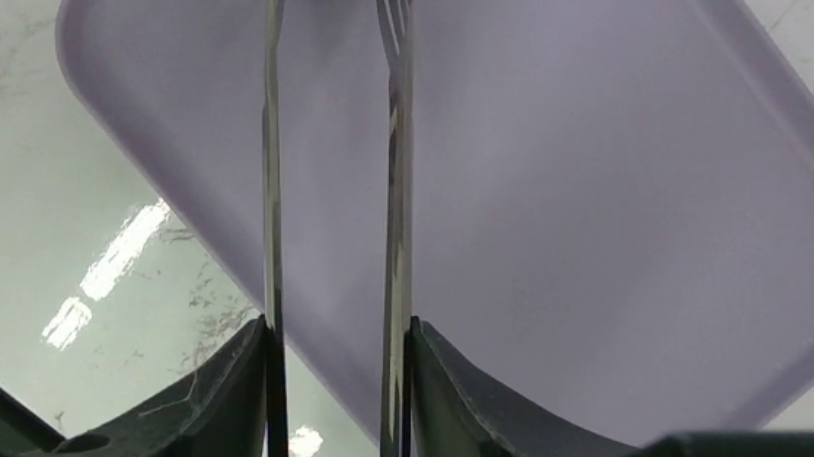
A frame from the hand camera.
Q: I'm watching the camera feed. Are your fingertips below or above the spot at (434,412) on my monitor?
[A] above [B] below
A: A
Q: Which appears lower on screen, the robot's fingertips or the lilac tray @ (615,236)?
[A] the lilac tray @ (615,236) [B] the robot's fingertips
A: B
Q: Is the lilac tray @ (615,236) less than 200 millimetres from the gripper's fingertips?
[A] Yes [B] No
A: A
